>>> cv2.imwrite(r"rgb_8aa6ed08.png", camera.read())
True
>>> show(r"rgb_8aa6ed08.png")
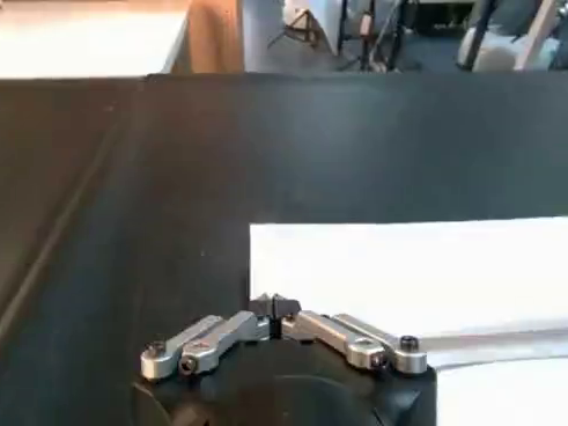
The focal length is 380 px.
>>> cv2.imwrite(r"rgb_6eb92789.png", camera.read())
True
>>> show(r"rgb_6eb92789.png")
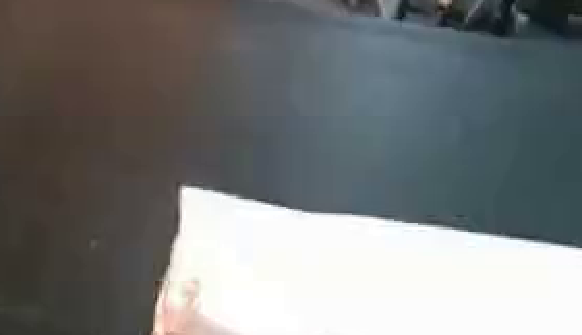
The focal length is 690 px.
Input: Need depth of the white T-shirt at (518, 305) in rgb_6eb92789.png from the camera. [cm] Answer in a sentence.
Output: From the lens, the white T-shirt at (518, 305) in rgb_6eb92789.png is about 28.5 centimeters away.
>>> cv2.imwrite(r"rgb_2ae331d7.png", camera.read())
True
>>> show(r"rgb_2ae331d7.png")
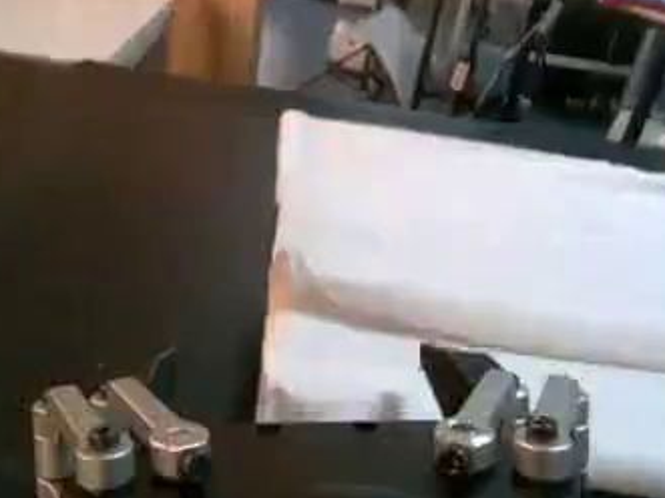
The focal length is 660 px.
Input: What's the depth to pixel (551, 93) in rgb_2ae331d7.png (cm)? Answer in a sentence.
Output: Looking through the camera, pixel (551, 93) in rgb_2ae331d7.png is about 410.9 centimeters away.
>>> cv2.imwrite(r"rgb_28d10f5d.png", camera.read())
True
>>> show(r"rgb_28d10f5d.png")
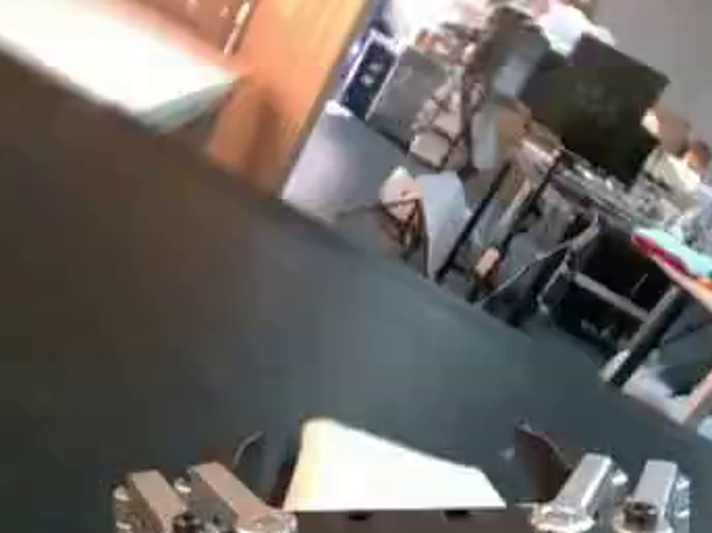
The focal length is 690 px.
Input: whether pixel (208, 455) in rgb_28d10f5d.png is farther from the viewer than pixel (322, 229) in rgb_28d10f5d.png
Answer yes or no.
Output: no
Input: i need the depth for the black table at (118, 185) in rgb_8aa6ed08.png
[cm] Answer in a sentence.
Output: Along the camera's viewing axis, the black table at (118, 185) in rgb_8aa6ed08.png is 36.8 centimeters out.
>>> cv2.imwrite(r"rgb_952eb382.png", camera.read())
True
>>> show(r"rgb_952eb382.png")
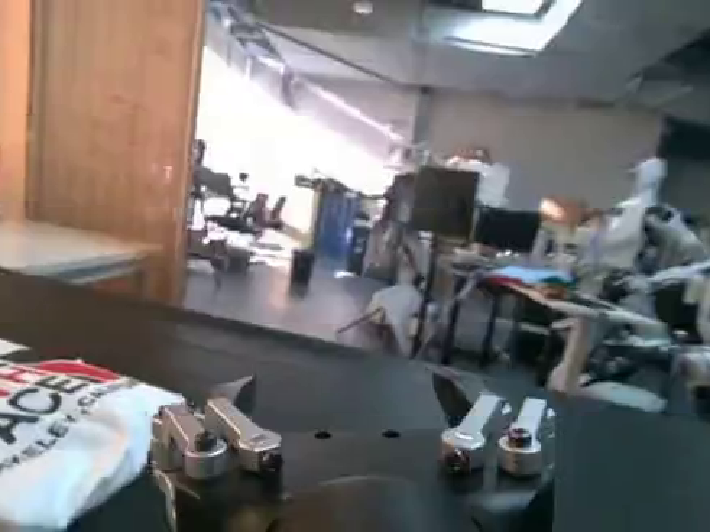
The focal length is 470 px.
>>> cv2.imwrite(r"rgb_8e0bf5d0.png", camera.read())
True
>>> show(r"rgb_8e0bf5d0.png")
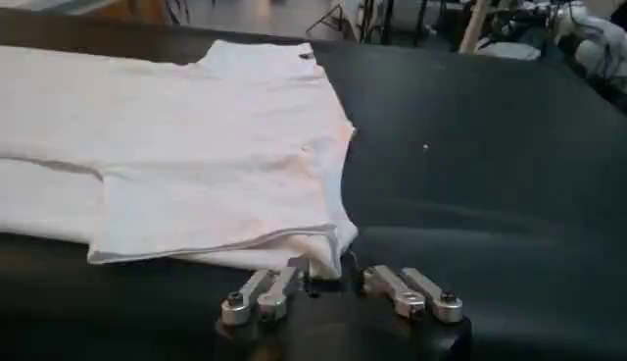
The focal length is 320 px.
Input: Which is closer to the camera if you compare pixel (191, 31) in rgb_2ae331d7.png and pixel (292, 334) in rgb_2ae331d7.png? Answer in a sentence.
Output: Between pixel (292, 334) in rgb_2ae331d7.png and pixel (191, 31) in rgb_2ae331d7.png, the nearer to the camera turns out to be pixel (292, 334) in rgb_2ae331d7.png.
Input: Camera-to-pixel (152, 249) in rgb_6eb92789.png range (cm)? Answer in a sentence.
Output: Pixel (152, 249) in rgb_6eb92789.png appears at a camera distance of 28.8 centimeters.
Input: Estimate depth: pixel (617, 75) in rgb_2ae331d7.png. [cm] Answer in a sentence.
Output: The camera depth at pixel (617, 75) in rgb_2ae331d7.png is 403.9 centimeters.
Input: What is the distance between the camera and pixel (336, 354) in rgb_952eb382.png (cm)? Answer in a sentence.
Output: Pixel (336, 354) in rgb_952eb382.png appears at a camera distance of 59.3 centimeters.
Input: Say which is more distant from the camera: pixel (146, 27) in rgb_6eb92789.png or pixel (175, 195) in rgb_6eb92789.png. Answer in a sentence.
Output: Between pixel (146, 27) in rgb_6eb92789.png and pixel (175, 195) in rgb_6eb92789.png, the one lying at greater depth is pixel (146, 27) in rgb_6eb92789.png.
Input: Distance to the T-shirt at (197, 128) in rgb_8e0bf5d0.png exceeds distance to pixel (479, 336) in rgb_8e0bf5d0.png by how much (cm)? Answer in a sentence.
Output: The T-shirt at (197, 128) in rgb_8e0bf5d0.png sits deeper in the scene than pixel (479, 336) in rgb_8e0bf5d0.png, by 16.9 centimeters.
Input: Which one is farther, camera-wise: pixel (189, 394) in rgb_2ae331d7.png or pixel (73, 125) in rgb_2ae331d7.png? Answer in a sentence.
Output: Ranking pixel (189, 394) in rgb_2ae331d7.png and pixel (73, 125) in rgb_2ae331d7.png by depth, the farther comes out as pixel (73, 125) in rgb_2ae331d7.png.
